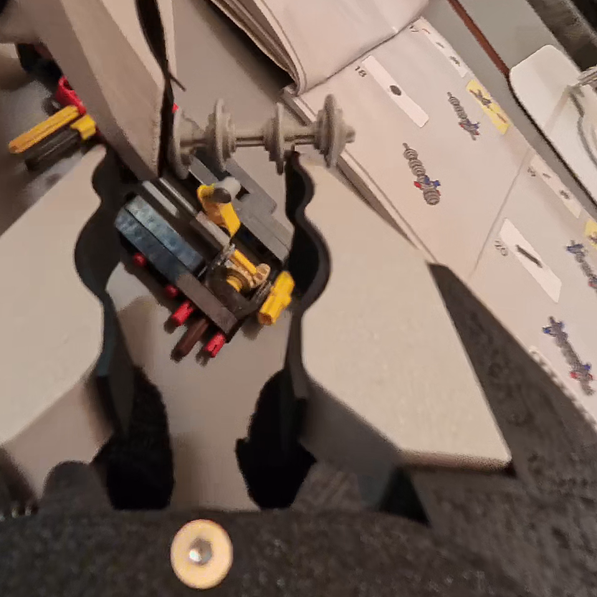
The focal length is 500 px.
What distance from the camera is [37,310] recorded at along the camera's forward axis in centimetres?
7.8

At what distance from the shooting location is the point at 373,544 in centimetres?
5.8

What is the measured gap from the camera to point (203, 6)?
0.759ft

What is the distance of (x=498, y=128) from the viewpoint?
0.374 m
